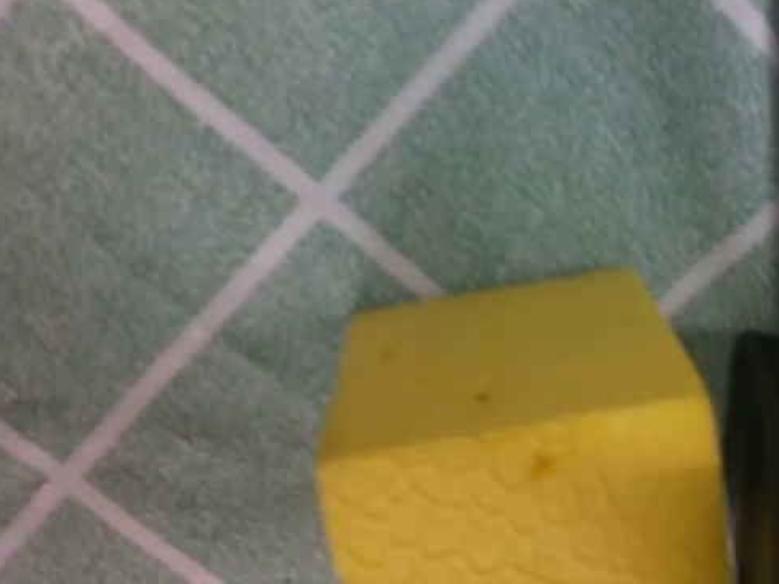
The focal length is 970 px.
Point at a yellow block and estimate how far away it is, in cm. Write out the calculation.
Position in the image: (521, 432)
Endpoints: (326, 427), (712, 427)
Apparent size = 712 - 326 = 386 px
Physical size ≈ 3.1 cm
Depth = focal length · physical size / apparent size = 970 · 3.1 / 386 = 7.8 cm
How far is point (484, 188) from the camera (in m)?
0.11
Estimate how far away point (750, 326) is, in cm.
11.1
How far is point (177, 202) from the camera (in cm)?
11.2
